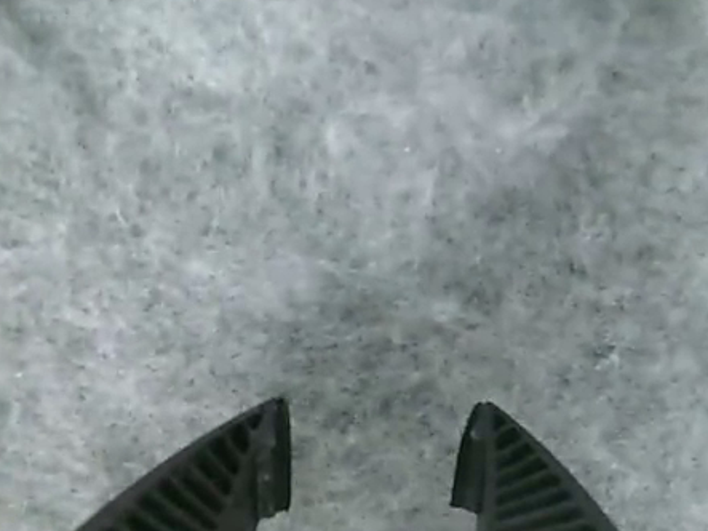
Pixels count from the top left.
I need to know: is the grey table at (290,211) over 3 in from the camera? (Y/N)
Y
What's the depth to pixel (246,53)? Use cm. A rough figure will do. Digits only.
14
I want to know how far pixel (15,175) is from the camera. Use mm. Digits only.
133
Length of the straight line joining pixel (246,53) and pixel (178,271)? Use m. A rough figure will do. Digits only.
0.04
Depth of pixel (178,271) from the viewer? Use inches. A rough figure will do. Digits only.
5
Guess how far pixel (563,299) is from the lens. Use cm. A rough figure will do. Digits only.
15
